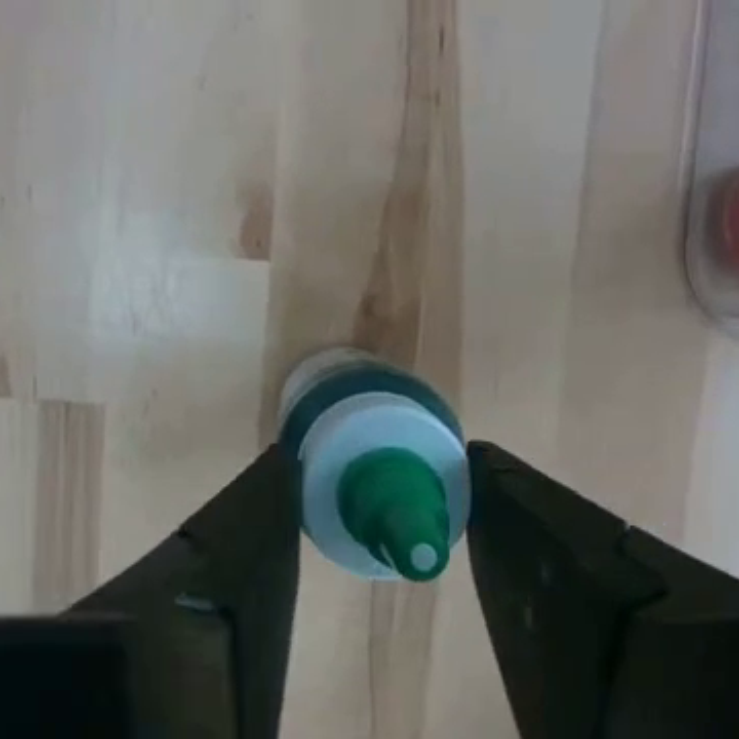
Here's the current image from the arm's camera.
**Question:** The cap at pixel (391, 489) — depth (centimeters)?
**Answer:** 9.2

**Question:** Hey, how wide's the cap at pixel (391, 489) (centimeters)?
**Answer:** 1.5

